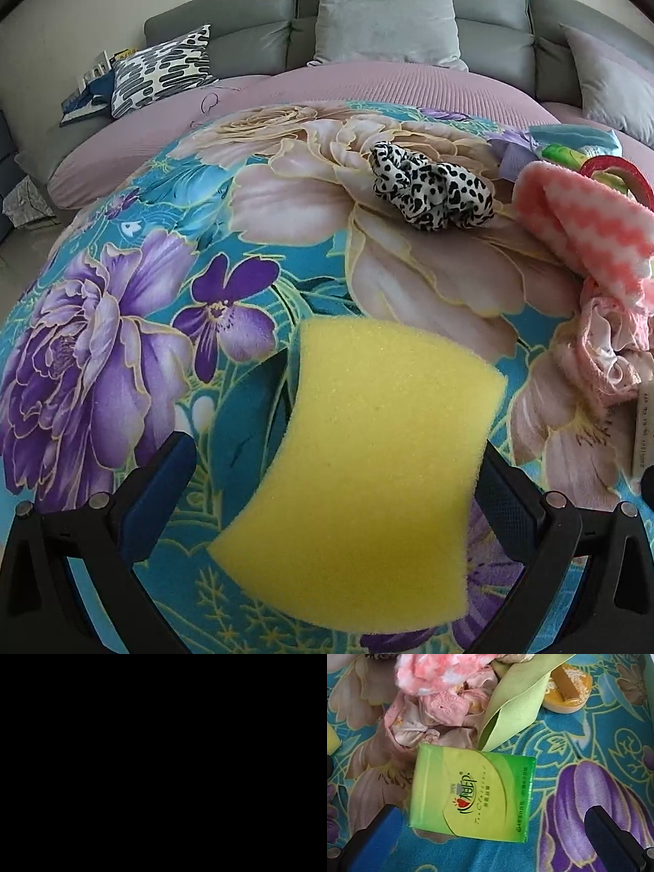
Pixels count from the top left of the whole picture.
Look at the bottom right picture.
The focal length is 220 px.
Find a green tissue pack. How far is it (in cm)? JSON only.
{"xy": [472, 793], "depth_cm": 10.7}
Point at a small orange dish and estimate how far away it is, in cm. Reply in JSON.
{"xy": [569, 689], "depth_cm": 15.1}
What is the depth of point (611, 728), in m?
0.155
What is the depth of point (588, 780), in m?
0.136
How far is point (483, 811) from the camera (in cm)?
10.6
